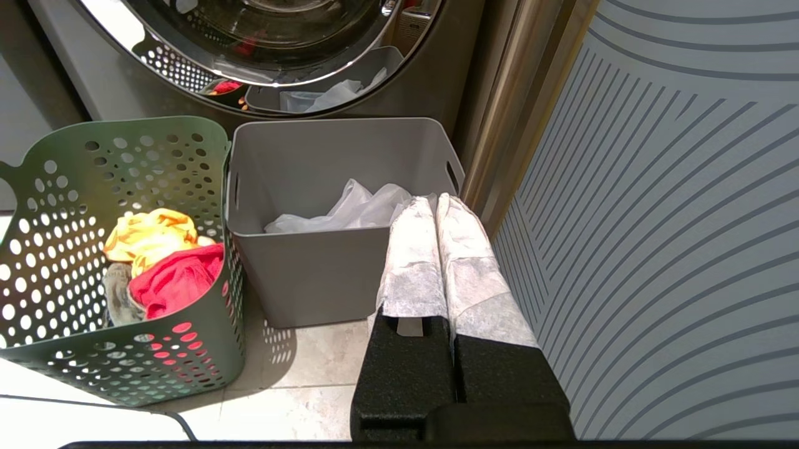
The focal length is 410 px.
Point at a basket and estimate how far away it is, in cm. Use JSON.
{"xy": [103, 170], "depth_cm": 66.4}
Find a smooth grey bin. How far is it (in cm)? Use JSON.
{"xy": [314, 270], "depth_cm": 60.7}
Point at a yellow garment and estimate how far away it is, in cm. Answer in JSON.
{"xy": [153, 234], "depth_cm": 69.4}
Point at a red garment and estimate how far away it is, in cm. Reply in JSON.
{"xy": [176, 281], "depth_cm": 57.8}
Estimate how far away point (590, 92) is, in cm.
29.9
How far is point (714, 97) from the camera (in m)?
0.201
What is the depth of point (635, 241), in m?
0.252
